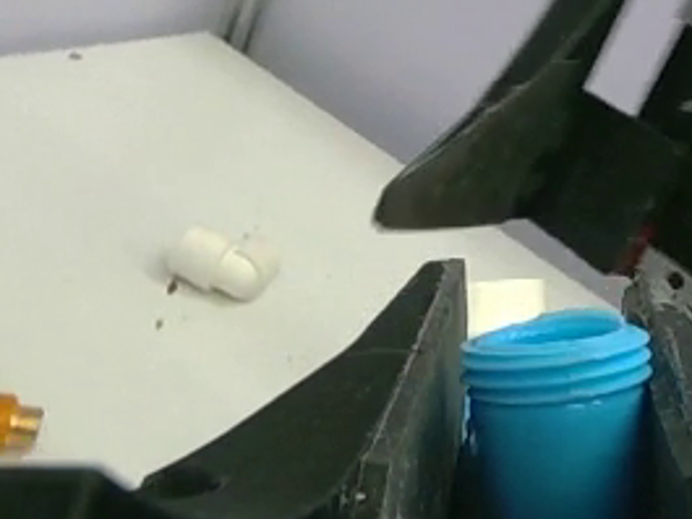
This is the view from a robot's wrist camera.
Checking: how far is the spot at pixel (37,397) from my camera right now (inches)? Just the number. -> 22.9
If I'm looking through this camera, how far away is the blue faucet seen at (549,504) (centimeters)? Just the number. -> 10.6
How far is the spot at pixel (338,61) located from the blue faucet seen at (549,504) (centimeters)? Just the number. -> 96.0
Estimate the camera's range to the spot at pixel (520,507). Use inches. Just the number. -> 4.2
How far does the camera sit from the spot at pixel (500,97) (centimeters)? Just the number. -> 30.3
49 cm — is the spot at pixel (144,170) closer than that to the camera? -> No.
